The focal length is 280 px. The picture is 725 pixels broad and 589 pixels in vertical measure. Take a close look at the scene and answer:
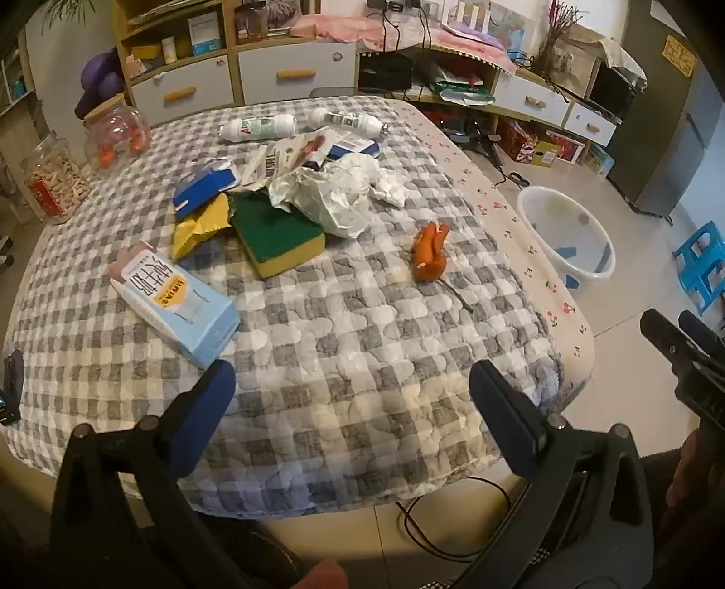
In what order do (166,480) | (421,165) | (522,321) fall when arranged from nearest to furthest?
(166,480) < (522,321) < (421,165)

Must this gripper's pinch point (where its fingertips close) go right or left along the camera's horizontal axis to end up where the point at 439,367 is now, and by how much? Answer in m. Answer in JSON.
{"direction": "right", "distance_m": 0.063}

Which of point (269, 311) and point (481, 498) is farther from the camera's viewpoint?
point (481, 498)

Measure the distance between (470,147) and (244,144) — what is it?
98.6 cm

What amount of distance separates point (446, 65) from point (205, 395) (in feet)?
4.015

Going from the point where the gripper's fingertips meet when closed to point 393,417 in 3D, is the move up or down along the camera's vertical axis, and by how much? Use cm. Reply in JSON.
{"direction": "down", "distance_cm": 5.1}

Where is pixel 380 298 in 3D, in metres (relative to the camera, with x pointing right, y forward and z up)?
(0.023, 0.217, -0.011)

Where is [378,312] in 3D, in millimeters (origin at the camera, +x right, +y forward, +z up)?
(21, 210, -21)

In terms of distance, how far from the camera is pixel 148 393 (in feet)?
0.509

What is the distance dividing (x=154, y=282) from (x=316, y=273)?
13.2 centimetres

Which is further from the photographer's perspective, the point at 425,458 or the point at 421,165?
the point at 421,165

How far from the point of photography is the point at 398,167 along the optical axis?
0.322 metres

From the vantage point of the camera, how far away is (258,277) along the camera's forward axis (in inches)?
8.86

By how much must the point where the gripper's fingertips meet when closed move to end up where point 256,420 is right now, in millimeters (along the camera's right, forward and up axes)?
(-61, 28, -53)

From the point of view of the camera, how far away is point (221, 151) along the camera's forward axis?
1.115 feet

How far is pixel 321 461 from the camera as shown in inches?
5.75

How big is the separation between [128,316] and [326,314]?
181 mm

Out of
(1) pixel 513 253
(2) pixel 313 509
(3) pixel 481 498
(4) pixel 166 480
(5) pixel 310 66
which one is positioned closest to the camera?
(4) pixel 166 480

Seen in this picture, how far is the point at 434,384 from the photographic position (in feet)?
0.582

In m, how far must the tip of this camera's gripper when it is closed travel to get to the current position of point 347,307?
0.083

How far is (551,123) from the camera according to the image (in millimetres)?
880

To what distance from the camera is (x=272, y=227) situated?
0.713 ft

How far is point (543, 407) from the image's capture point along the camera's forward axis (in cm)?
16.7

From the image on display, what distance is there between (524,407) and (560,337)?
7.78 inches

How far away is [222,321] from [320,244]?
0.101 meters

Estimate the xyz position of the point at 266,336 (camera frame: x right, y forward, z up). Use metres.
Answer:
(-0.062, 0.196, -0.038)

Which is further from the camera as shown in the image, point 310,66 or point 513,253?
point 310,66
